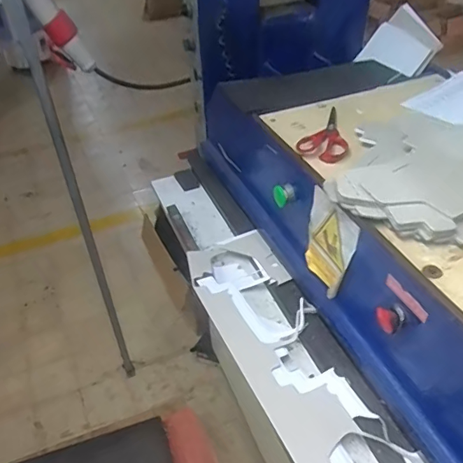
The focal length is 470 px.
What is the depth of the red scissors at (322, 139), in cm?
85.7
